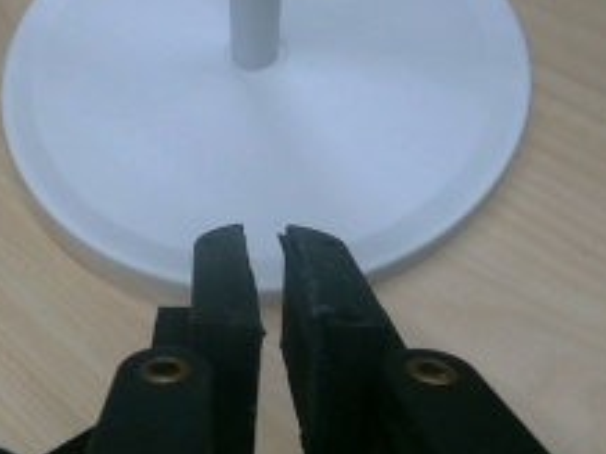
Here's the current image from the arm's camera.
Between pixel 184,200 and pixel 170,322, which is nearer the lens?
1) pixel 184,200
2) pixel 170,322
2
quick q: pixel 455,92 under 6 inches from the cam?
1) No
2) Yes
1
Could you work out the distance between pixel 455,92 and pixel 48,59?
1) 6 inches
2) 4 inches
1
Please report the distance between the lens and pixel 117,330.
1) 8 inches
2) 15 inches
1
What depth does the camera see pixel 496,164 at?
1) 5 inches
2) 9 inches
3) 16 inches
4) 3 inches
2
